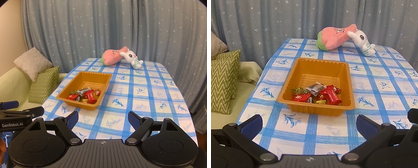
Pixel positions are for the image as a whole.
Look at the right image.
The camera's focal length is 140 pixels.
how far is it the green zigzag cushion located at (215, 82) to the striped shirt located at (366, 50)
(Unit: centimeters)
approx 94.8 cm
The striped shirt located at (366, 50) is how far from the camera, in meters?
Around 0.746 m.
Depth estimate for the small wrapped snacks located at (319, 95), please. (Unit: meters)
0.472 m.
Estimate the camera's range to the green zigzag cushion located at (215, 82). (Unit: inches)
Roughly 30.5 in.
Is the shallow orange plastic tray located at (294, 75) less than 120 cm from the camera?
Yes.
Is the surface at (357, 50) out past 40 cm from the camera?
Yes.
